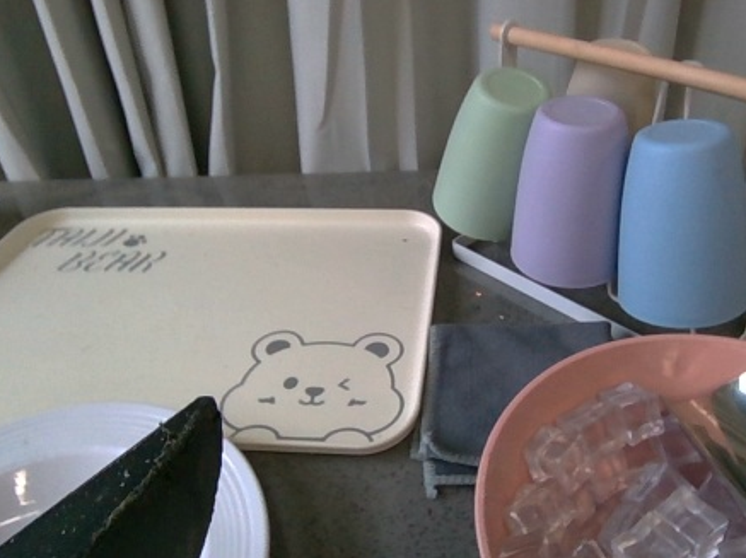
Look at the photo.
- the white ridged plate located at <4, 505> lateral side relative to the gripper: left
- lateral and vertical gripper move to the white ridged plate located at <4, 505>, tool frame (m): 0.238 to the left; 0.211 down
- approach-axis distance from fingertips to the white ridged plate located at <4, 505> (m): 0.163
